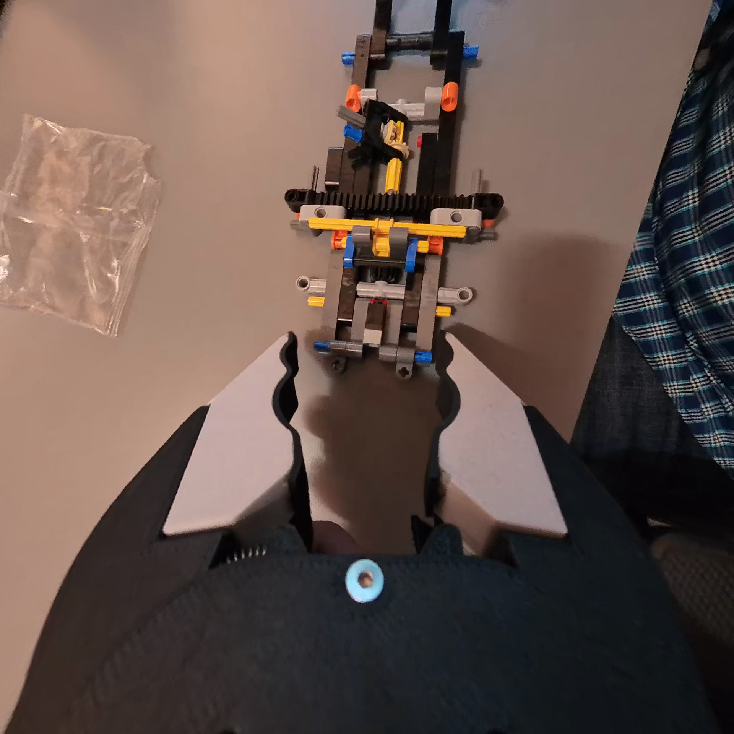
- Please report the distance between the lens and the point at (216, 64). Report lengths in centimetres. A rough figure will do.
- 18 cm
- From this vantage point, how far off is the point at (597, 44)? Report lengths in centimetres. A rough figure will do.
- 16 cm
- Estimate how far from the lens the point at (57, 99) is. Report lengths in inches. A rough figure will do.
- 7 in
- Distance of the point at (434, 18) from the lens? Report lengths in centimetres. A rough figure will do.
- 17 cm
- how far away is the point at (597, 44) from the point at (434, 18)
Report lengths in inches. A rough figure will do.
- 3 in
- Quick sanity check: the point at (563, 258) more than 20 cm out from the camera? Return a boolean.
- false
